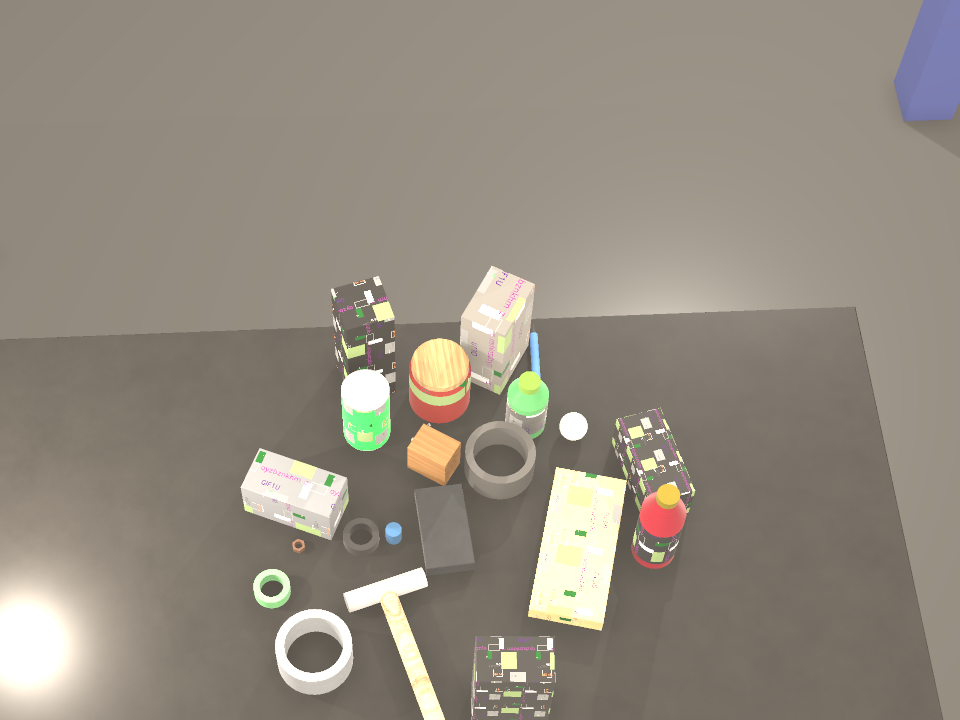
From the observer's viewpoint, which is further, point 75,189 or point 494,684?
point 75,189

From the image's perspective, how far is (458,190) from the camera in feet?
12.513

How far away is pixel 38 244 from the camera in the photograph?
370.1 centimetres

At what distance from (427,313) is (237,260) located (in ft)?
1.405

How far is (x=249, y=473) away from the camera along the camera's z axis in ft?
7.607

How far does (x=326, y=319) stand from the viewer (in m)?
3.628

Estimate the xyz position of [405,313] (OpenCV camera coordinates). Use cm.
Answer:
(-15.7, -9.8, 364.3)

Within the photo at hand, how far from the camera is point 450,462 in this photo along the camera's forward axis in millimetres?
2365

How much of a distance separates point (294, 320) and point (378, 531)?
1.347 m

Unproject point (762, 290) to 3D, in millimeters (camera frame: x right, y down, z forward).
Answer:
(607, -149, 3704)

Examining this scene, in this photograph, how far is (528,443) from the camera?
2384mm

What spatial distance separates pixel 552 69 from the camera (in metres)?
4.003

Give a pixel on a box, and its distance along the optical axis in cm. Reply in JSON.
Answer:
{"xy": [497, 328], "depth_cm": 234.4}

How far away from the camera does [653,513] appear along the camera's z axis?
2240mm

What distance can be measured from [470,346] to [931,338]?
1.582 m

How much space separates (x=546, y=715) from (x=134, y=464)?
0.679 meters

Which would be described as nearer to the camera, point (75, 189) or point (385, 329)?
point (385, 329)

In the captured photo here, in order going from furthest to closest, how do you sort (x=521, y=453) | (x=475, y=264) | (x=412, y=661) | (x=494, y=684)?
(x=475, y=264), (x=521, y=453), (x=412, y=661), (x=494, y=684)
